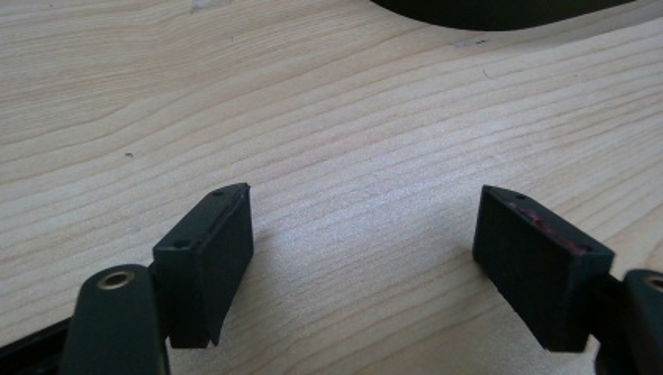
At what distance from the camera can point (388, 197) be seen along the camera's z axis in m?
0.118

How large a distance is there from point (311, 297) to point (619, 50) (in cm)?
17.5

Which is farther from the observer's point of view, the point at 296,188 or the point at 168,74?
the point at 168,74

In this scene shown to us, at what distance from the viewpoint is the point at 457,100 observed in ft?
0.454

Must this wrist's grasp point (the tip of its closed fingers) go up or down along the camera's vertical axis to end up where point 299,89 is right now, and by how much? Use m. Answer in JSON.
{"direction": "up", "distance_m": 0.048}

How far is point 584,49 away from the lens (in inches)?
6.04

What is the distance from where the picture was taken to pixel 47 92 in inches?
5.44

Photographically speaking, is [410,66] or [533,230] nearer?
[533,230]

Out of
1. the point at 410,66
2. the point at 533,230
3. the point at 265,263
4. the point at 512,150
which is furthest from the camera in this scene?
the point at 410,66

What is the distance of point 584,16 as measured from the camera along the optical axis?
164mm

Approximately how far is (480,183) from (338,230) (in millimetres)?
54

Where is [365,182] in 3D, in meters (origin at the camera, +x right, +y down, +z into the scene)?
(0.012, -0.002, 0.120)

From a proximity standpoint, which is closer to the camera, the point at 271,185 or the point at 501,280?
the point at 501,280

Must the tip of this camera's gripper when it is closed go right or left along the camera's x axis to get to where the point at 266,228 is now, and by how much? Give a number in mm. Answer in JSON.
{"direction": "left", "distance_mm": 31}

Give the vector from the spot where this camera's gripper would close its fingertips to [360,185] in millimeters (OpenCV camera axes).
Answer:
(1, -8, 6)

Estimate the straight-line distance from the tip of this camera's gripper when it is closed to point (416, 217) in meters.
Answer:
0.019

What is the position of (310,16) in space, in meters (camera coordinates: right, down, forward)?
(-0.010, -0.083, 0.163)

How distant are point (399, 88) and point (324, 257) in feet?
0.256

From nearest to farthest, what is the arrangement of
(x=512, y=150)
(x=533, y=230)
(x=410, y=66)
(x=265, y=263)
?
1. (x=533, y=230)
2. (x=265, y=263)
3. (x=512, y=150)
4. (x=410, y=66)

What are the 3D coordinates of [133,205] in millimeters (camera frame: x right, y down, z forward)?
(-68, 6, 115)

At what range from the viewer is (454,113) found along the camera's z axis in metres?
0.135

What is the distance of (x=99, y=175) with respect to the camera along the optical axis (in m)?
0.120

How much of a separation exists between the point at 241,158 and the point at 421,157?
0.217 ft

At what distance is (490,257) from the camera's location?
3.40 inches

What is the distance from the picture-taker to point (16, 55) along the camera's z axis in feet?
0.485

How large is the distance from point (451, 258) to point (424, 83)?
0.075m

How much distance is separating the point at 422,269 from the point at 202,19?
5.90 inches
